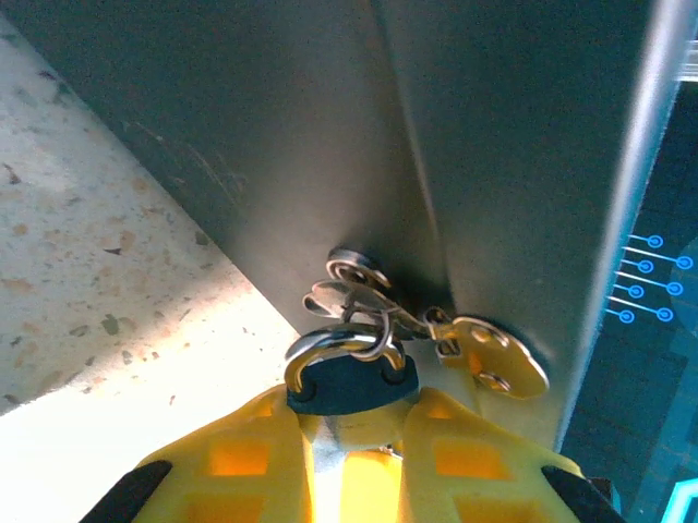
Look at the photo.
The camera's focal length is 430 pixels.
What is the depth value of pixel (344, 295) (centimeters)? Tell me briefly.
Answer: The estimated depth of pixel (344, 295) from the camera is 7.4 centimeters.
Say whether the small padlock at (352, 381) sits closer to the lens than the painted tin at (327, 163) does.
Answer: No.
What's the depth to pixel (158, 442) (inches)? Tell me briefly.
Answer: The camera sees pixel (158, 442) at a depth of 4.2 inches.
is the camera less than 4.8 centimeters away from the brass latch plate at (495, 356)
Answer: No.
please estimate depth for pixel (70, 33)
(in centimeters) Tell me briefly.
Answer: The distance from the camera to pixel (70, 33) is 5.3 centimeters.
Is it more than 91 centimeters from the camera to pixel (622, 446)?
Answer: No.
